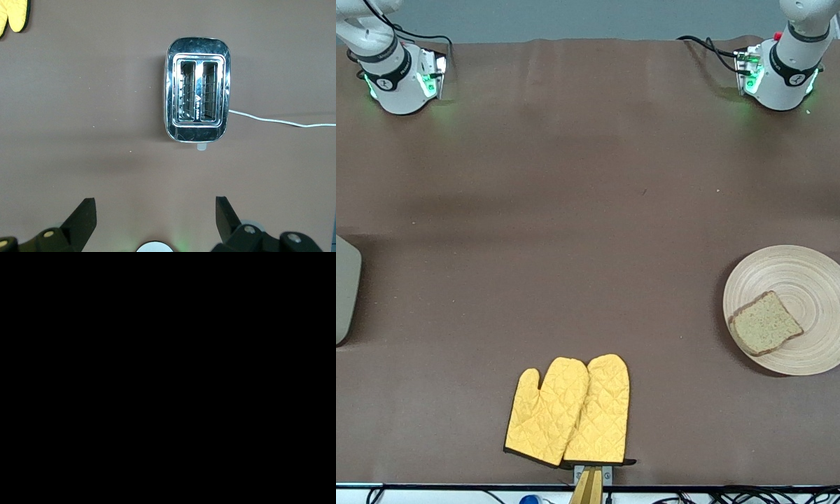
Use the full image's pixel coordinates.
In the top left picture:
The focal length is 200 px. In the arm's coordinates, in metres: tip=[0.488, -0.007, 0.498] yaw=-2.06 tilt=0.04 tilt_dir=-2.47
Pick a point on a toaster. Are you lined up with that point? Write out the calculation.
Toaster: at (198, 97)
Where the gripper would land: (158, 124)
Gap right in the picture ~ 0.095 m
Gap up in the picture ~ 0.085 m
Picture right, in the arm's axes = (cos(yaw), sin(yaw)) = (cos(-2.06), sin(-2.06)) = (-0.470, -0.883)
Picture up, in the arm's axes = (-sin(yaw), cos(yaw)) = (0.883, -0.470)
Move = gap right * picture right + gap up * picture up = 0.095 * (-0.470, -0.883) + 0.085 * (0.883, -0.470) = (0.030, -0.124) m
Goal = tip + move = (0.488, -0.007) + (0.030, -0.124) = (0.518, -0.131) m
Length of the move = sqrt(0.030**2 + (-0.124)**2) = 0.128 m
Lined up (within 0.02 m)? 0.128 >= 0.02, so no
